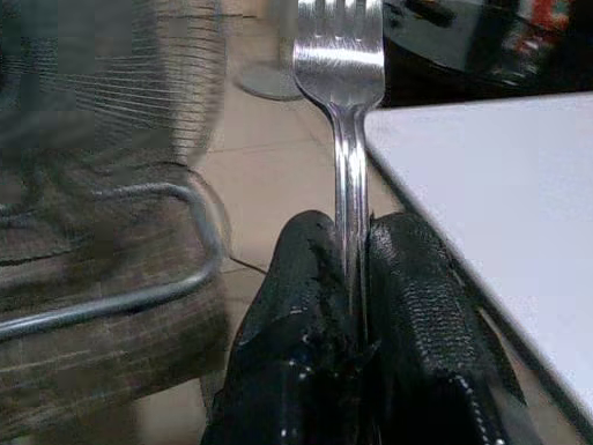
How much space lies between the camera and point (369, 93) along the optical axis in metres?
0.111

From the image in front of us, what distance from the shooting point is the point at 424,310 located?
6.1 centimetres

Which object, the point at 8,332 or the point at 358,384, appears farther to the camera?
the point at 8,332

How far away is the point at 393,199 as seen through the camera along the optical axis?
301mm

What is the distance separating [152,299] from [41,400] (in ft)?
0.458

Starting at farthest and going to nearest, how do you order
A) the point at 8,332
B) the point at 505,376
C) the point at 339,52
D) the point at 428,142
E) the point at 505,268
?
1. the point at 8,332
2. the point at 428,142
3. the point at 505,268
4. the point at 339,52
5. the point at 505,376

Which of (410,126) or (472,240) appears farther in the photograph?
(410,126)

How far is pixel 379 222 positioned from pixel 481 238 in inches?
8.53

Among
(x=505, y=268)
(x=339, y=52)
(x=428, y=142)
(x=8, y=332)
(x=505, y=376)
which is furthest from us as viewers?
(x=8, y=332)

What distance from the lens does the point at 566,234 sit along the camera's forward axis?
0.291 m

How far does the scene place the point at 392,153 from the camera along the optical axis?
34.0cm

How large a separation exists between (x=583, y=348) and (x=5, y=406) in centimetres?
50.5

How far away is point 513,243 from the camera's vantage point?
0.919ft

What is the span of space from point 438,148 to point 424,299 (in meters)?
0.308

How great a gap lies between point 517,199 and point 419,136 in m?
0.088

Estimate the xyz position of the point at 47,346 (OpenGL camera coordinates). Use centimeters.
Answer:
(-25.3, -12.6, -50.0)

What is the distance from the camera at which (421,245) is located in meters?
0.075

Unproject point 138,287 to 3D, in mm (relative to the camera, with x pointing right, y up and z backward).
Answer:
(-182, -74, -558)

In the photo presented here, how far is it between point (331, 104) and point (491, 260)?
0.195 metres

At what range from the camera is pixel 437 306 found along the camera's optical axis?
6.1 centimetres

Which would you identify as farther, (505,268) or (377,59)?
(505,268)

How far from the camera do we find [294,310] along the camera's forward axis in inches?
2.46

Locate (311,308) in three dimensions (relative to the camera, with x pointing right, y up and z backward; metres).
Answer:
(0.002, -0.011, -0.063)
